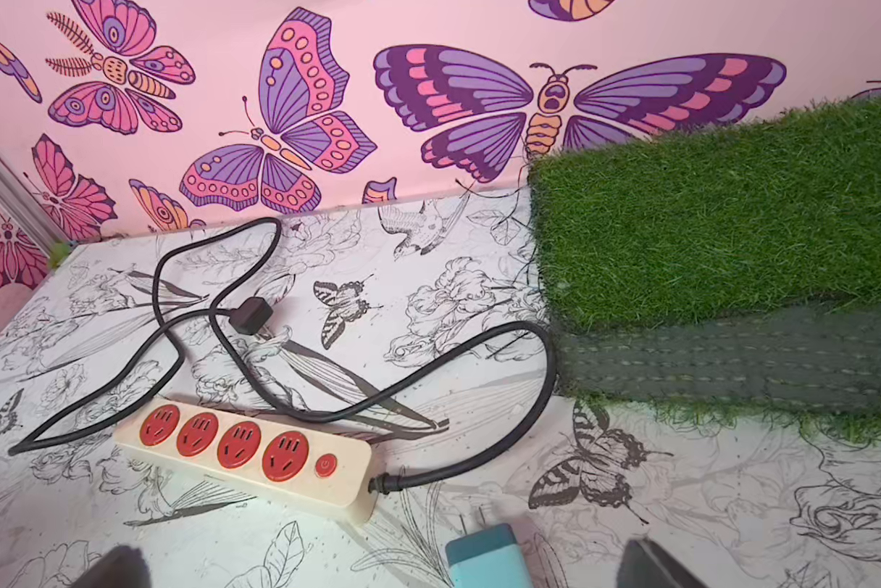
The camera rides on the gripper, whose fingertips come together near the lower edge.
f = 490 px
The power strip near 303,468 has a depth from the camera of 34.8cm.
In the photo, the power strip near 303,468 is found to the left of the gripper.
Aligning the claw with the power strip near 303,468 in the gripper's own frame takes 5.8cm left and 17.0cm down.
